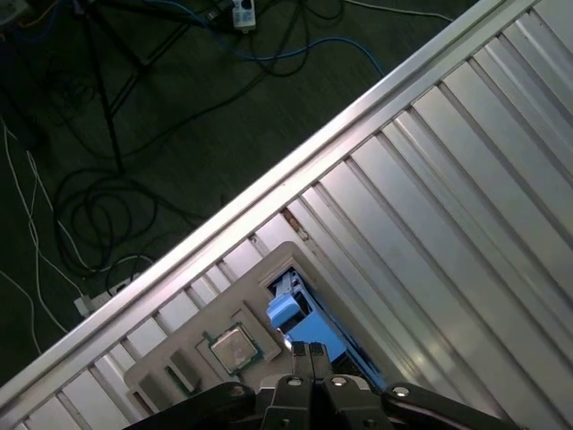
(1) Width across the processor chip, please. I need it in cm. A rough figure will do. Answer in JSON.
Solution: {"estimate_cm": 3}
